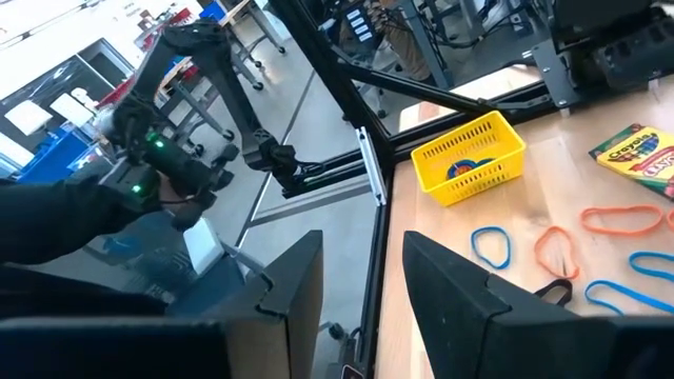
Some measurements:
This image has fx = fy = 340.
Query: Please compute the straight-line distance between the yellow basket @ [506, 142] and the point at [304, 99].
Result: 339 centimeters
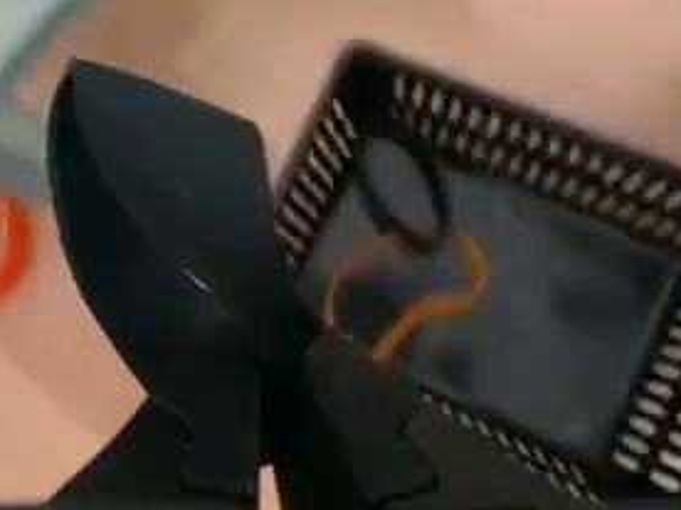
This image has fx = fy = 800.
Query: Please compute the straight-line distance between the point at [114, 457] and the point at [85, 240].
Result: 5 centimeters
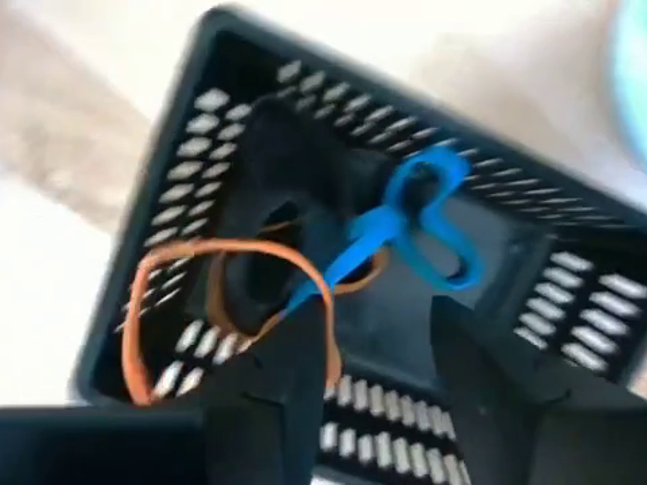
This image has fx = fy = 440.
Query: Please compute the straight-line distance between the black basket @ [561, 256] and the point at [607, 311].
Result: 3 centimeters
